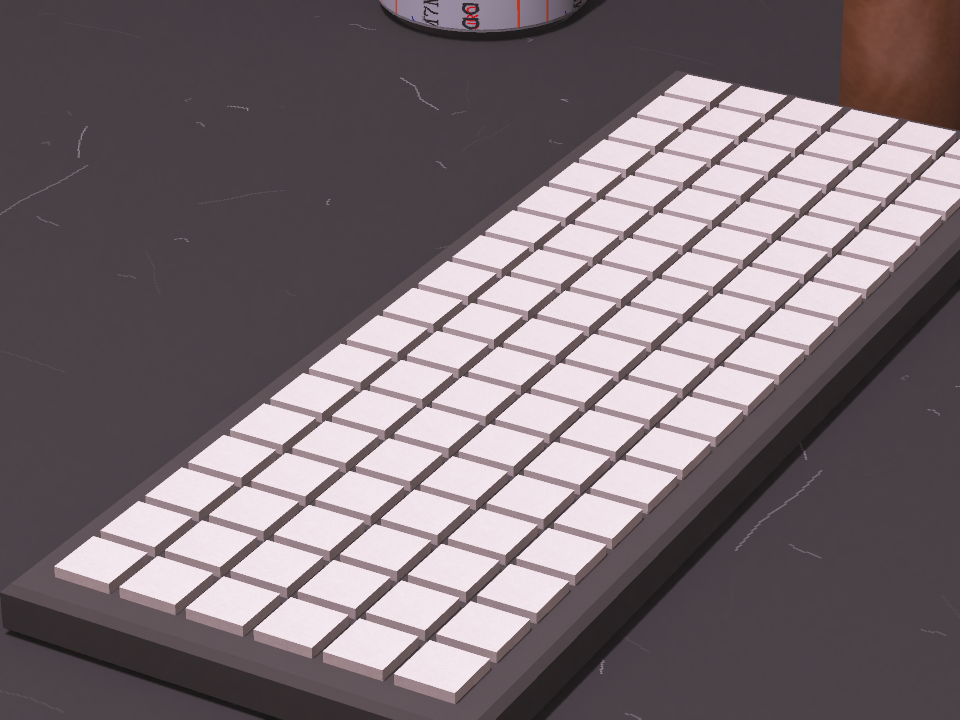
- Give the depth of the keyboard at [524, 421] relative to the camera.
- ~844 millimetres
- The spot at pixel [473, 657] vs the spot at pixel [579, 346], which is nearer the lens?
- the spot at pixel [473, 657]
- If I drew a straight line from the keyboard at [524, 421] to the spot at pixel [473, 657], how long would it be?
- ~111 millimetres
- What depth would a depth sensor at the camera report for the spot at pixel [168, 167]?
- ~1023 millimetres
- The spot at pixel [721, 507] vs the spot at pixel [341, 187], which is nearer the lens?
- the spot at pixel [721, 507]
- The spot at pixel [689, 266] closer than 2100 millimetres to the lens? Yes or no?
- yes
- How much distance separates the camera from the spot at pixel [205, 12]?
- ~1136 millimetres
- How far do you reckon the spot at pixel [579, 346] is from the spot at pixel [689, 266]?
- ~57 millimetres
